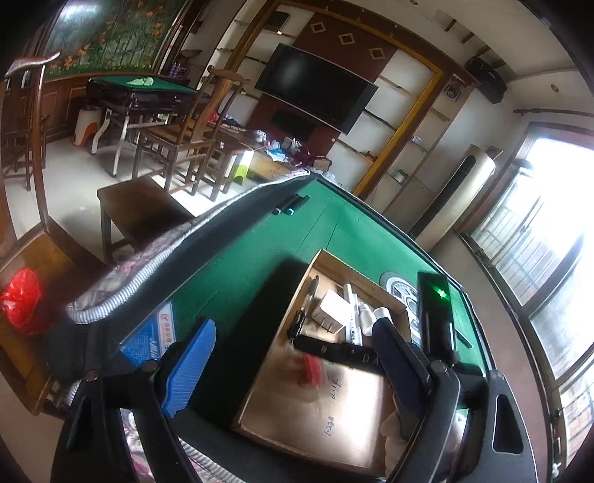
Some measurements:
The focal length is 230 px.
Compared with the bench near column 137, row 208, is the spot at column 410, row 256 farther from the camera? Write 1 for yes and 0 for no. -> 1
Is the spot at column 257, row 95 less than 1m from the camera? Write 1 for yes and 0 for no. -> 0
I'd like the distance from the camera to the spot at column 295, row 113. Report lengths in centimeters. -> About 225.3cm
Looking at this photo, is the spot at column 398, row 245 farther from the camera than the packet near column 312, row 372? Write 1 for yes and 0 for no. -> 1
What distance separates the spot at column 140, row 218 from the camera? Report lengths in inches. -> About 24.2in
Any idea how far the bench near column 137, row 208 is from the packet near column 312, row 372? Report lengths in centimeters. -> About 74.1cm
